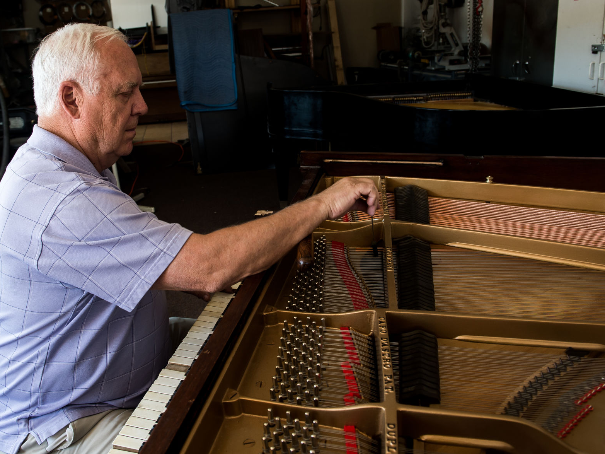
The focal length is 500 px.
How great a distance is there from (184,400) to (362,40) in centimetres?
833

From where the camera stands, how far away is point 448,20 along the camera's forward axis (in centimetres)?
602

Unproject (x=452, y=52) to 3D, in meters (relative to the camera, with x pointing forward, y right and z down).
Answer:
(5.36, 1.61, -1.86)

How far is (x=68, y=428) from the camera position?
121cm

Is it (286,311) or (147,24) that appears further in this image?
(147,24)

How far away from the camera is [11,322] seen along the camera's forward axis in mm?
1232

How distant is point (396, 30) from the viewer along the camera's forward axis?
7.84m

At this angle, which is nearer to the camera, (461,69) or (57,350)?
(57,350)

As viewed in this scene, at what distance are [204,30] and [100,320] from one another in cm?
427

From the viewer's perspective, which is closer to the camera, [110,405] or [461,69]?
[110,405]

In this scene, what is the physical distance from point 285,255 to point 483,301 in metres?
0.59

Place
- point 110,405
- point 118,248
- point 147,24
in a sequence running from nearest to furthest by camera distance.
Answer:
point 118,248
point 110,405
point 147,24

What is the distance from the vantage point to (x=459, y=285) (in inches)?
59.6

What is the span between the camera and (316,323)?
1.17m

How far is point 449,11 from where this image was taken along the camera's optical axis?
6652mm

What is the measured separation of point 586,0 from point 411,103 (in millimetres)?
1347

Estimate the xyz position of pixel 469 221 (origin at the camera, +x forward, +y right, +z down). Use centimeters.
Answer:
(182, 61, -2)

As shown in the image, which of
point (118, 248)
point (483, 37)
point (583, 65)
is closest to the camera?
point (118, 248)

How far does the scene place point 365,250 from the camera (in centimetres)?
164

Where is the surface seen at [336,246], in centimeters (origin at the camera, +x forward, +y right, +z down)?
(162, 11, 6)

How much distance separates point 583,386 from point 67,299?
119 cm

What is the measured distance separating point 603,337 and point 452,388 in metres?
0.37

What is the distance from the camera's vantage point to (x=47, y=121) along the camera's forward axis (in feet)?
4.22
